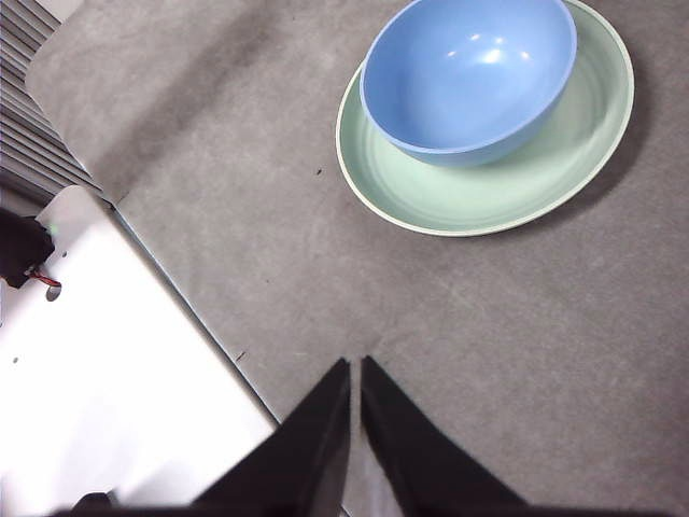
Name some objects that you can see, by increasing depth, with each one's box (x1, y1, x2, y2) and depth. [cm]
light green plate: [336, 0, 634, 236]; 32.1 cm
blue bowl: [361, 0, 577, 166]; 36.5 cm

